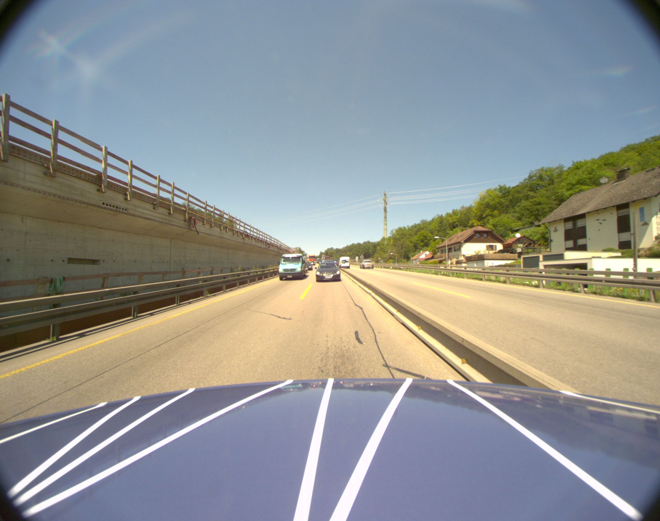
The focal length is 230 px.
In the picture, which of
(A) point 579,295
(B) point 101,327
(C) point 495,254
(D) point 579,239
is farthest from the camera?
(C) point 495,254

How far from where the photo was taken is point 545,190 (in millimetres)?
77468

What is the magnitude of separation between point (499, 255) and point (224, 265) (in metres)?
44.6

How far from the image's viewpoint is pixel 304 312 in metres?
7.59

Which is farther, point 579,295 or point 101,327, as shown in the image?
point 579,295

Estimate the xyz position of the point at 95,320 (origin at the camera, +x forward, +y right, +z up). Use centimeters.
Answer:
(549, -558, -137)

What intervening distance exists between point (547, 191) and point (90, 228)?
347ft

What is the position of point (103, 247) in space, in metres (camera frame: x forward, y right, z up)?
(9.87, -9.69, 0.68)

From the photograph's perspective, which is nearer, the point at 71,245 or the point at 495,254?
the point at 71,245

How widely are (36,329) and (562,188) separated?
9700 cm

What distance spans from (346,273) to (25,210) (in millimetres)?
21277

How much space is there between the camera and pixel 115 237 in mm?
10458

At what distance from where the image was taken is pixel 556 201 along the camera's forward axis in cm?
7301

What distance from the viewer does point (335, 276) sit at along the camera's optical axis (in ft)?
53.1

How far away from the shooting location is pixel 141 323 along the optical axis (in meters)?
6.76

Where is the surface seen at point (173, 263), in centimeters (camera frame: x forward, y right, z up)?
(1433, -980, -4)

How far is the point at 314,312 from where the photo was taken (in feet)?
25.0

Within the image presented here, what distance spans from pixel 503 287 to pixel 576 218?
33908 millimetres

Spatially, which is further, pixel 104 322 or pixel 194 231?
pixel 194 231

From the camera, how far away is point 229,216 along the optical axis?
791 inches

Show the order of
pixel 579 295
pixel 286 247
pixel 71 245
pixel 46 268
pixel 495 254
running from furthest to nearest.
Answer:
pixel 286 247 → pixel 495 254 → pixel 579 295 → pixel 71 245 → pixel 46 268

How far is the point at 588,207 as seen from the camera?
31728mm

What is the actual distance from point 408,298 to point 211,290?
895 cm
